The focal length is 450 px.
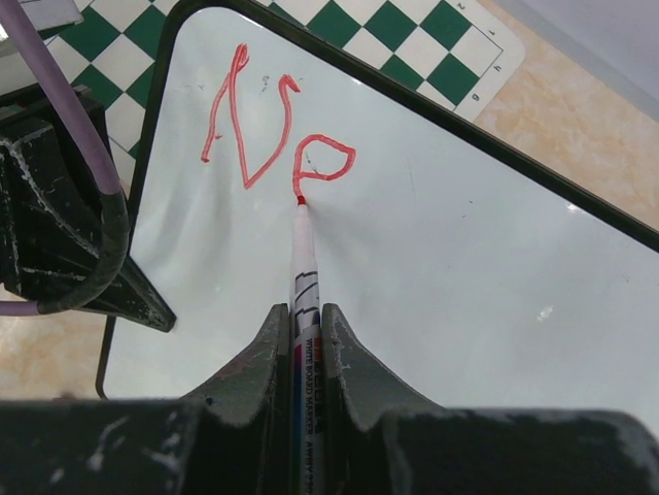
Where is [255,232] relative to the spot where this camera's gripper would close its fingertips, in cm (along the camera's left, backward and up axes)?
(2.6, -4.5, 2.8)

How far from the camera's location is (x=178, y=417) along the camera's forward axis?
3.3cm

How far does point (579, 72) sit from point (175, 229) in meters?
0.400

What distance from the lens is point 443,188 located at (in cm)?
15.9

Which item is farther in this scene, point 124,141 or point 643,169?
point 643,169

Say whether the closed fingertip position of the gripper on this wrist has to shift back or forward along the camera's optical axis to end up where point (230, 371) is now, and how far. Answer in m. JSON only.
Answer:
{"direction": "back", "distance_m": 0.063}

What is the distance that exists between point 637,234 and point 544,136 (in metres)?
0.286

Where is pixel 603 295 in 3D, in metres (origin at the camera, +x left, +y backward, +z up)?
(-0.101, -0.163, -0.018)

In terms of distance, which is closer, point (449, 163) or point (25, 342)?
point (449, 163)

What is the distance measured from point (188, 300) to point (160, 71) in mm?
115

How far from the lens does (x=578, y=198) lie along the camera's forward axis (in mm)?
148

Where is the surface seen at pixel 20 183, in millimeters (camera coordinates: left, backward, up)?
(130, -184, 27)

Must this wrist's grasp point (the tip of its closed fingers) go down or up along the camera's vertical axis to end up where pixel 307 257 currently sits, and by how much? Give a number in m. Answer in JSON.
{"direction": "up", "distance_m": 0.018}

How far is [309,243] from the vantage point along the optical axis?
0.160m

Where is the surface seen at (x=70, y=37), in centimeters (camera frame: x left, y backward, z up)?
(21.5, -36.3, 17.4)

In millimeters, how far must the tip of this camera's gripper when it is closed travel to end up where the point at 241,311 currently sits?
85

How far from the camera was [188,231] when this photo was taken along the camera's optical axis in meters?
0.205

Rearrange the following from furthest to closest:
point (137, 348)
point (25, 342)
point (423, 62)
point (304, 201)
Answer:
point (423, 62) > point (25, 342) > point (137, 348) > point (304, 201)

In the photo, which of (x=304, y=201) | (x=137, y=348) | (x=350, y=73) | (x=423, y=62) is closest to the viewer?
(x=350, y=73)

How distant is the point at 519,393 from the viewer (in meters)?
0.200

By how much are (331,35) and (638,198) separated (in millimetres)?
316

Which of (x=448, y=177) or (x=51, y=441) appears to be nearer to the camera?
(x=51, y=441)

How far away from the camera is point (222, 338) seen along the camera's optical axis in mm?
240

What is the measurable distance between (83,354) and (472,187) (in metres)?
0.321

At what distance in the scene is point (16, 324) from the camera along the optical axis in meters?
0.336

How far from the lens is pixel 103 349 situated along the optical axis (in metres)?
0.276

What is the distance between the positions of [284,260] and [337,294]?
28 millimetres
